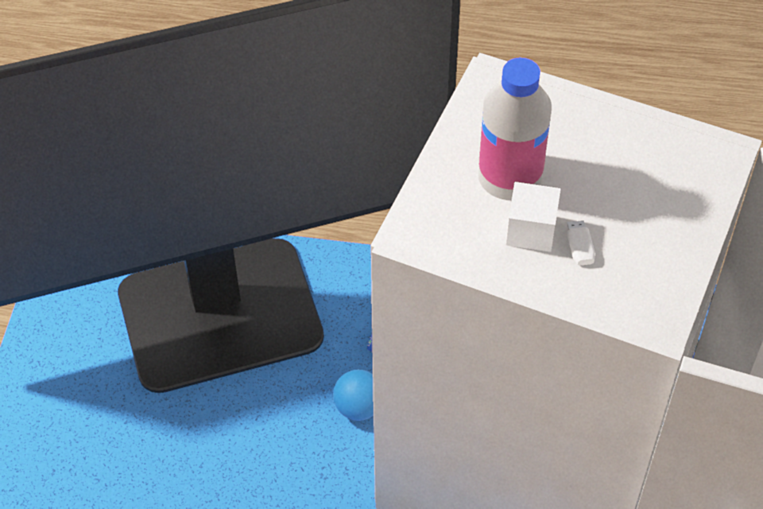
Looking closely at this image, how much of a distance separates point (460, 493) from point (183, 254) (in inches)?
16.02

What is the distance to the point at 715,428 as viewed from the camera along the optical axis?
119.1 cm

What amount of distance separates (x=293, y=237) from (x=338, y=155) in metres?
0.264

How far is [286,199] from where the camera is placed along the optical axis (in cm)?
159.7

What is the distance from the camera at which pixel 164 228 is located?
157.3 cm

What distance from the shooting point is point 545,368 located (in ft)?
4.057

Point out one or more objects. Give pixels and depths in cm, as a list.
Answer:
- bottle (514,130): 116.8 cm
- ball (354,394): 161.6 cm

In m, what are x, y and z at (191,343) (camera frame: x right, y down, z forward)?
(-0.220, 0.104, 1.706)

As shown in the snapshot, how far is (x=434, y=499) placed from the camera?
4.976ft

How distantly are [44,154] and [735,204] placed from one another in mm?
655

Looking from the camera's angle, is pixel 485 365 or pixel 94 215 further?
pixel 94 215

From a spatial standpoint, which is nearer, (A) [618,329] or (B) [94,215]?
(A) [618,329]

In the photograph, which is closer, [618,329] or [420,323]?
[618,329]

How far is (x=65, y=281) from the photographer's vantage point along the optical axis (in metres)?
1.593

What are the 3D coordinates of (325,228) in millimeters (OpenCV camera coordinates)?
(-100, -46, 2625)

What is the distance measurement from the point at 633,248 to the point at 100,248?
619 mm

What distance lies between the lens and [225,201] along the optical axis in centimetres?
156.9

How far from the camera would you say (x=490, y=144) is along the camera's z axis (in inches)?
47.07
